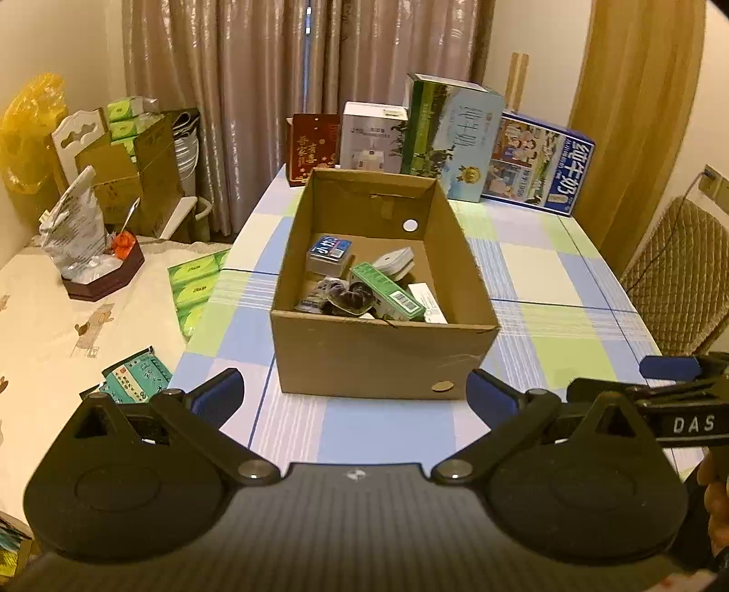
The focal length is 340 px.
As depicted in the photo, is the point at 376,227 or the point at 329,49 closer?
the point at 376,227

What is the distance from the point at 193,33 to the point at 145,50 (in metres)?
0.349

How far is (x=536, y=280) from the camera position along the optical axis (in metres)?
0.571

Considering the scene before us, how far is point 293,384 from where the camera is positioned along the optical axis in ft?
1.169

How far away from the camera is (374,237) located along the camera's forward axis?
61.7cm

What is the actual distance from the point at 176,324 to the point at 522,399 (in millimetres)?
825

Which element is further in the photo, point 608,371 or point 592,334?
point 592,334

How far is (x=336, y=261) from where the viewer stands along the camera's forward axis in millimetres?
489

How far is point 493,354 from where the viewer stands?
0.440 m

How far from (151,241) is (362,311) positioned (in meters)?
0.955

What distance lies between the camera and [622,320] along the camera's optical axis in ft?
1.657

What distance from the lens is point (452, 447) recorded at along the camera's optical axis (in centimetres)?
33.5

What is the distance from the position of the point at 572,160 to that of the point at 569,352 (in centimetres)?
52.6

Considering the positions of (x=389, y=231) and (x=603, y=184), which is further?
(x=603, y=184)

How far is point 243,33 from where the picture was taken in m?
1.179

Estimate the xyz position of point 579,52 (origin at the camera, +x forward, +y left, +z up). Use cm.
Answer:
(58.9, -59.6, 63.2)

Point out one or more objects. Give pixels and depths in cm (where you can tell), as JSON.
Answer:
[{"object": "long green carton", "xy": [387, 291], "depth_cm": 43.2}, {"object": "dark ruffled hair tie", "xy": [348, 296]}, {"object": "blue label", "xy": [328, 255], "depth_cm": 49.6}, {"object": "open brown cardboard box", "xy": [387, 345], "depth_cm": 30.8}]

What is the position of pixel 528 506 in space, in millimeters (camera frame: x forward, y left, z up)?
(45, -30, -38)
